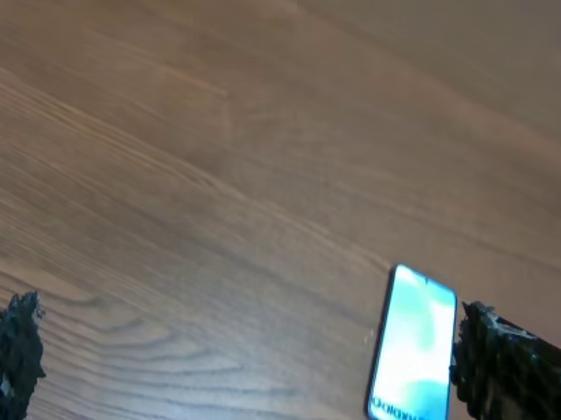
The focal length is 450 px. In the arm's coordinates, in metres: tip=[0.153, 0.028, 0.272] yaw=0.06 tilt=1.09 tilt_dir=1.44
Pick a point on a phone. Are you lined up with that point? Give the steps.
Phone: pixel (409, 385)
Where the gripper would land if it went straight down: below the picture
Error right in the picture: about 0.250 m
Error up in the picture: about 0.046 m
Picture right, in the arm's axes = (cos(yaw), sin(yaw)) = (cos(0.06), sin(0.06)) = (0.998, 0.060)
Picture up, in the arm's axes = (-sin(yaw), cos(yaw)) = (-0.060, 0.998)
Move = error right * picture right + error up * picture up = 0.250 * (0.998, 0.060) + 0.046 * (-0.060, 0.998) = (0.247, 0.061) m
New position = tip + move = (0.153, 0.028) + (0.247, 0.061) = (0.400, 0.089) m
Distance to move = sqrt(0.247^2 + 0.061^2) = 0.254 m
Lined up (within 0.02 m)? 0.254 >= 0.02, so no
